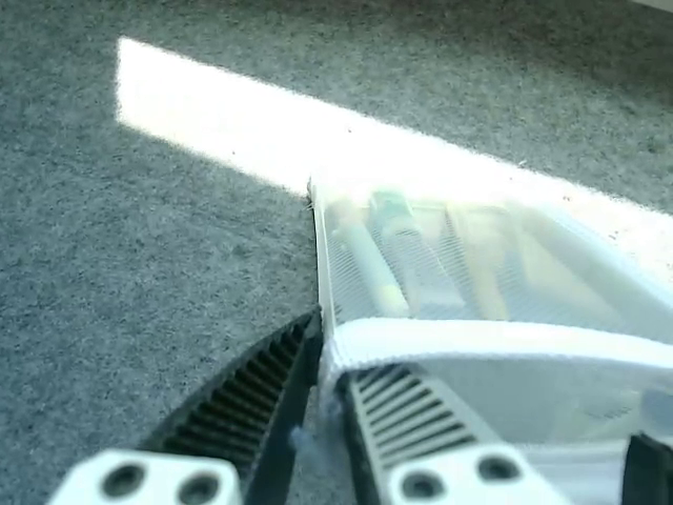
* **the spot at column 387, row 239 distance from the spot at column 482, row 80 (centimetres):** 15
* **the spot at column 482, row 80 z distance from camera (centimetres):** 34
* **the spot at column 43, row 482 depth (from camera) (centimetres):** 23
* **3D distance between the spot at column 43, row 482 and the spot at column 328, row 385 (centimetres):** 20
* **the spot at column 387, row 239-the spot at column 513, row 124 closer to camera:** spot at column 387, row 239
* **nearer the camera, the spot at column 328, row 385 or the spot at column 313, row 183:** spot at column 328, row 385
* **the spot at column 334, row 372 depth estimate (centimetres):** 11
